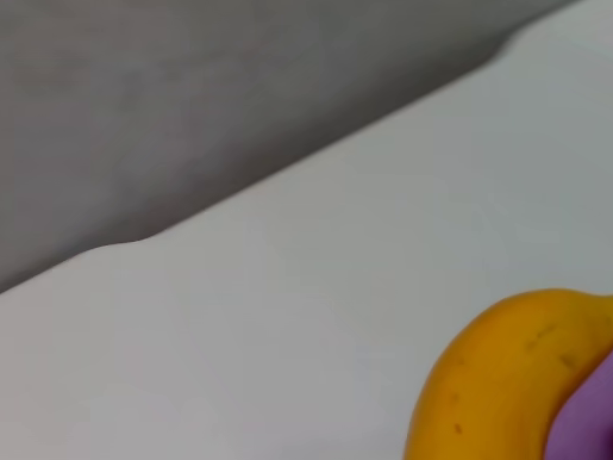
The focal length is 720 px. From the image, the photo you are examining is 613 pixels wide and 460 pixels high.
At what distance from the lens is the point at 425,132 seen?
54.6 cm

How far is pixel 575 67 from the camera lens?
1.814ft

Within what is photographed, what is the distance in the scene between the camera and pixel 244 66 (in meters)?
0.522

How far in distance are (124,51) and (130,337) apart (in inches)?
7.44

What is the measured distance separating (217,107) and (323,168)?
0.295 ft

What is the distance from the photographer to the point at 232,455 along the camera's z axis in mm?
381

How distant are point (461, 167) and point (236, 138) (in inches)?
6.62

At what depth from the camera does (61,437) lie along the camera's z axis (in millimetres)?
426

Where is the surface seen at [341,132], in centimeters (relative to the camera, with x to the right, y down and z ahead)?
(2.8, -7.8, 58.2)

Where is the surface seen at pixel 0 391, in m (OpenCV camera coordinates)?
(-0.197, 0.104, 0.471)

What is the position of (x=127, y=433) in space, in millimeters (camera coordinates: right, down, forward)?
(-102, 116, 414)

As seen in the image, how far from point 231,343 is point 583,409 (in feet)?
0.674

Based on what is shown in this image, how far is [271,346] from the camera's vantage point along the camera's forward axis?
43.1cm

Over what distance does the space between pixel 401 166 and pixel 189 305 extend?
180 millimetres

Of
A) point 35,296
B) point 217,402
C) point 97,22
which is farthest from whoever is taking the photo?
point 35,296

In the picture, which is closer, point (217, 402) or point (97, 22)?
point (217, 402)

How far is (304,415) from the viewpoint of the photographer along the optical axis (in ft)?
1.271

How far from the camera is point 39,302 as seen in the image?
0.528 m

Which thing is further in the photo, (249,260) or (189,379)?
(249,260)

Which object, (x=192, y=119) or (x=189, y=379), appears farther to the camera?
(x=192, y=119)

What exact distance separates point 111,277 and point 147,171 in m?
0.082

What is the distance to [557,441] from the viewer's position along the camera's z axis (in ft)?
1.081

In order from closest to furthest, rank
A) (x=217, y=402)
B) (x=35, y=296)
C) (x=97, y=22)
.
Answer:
(x=217, y=402), (x=97, y=22), (x=35, y=296)
